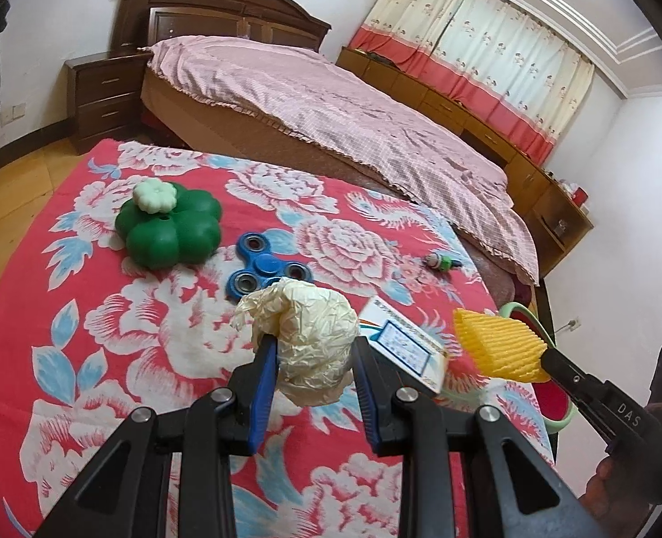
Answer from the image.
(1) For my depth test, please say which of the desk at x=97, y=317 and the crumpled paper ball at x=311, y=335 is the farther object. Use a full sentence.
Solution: Of the desk at x=97, y=317 and the crumpled paper ball at x=311, y=335, the more remote from the camera is the desk.
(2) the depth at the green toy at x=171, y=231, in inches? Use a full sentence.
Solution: Looking through the camera, the green toy at x=171, y=231 is about 7.0 inches away.
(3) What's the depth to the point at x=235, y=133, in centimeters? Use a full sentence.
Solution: The estimated depth of the point at x=235, y=133 from the camera is 83.7 centimeters.
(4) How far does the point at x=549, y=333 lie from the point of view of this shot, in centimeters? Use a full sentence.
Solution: The range from the camera to the point at x=549, y=333 is 142.6 centimeters.
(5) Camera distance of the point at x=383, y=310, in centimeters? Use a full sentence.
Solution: The distance from the camera to the point at x=383, y=310 is 22.1 centimeters.
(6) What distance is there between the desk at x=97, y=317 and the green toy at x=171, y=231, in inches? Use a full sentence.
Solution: The distance from the desk at x=97, y=317 to the green toy at x=171, y=231 is 3.3 inches.
